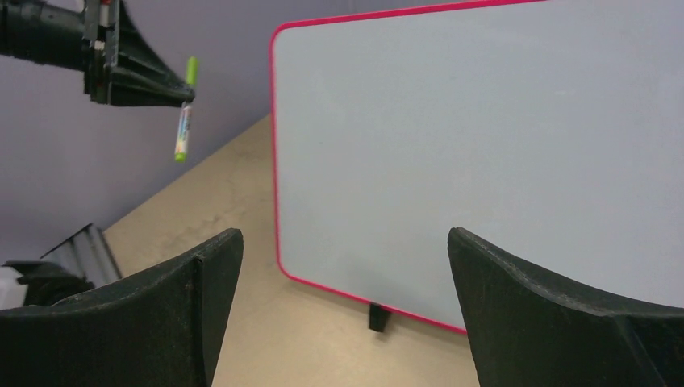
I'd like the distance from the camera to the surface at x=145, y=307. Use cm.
Maybe 7.9 centimeters.

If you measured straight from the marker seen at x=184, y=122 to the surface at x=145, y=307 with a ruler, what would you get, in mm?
They're about 342 millimeters apart.

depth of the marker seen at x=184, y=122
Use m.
About 0.377 meters.

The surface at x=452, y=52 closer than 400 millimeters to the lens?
Yes

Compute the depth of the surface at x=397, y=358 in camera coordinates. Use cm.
Looks like 36.7 centimeters.

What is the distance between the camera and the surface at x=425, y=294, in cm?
35.4 centimeters or so.

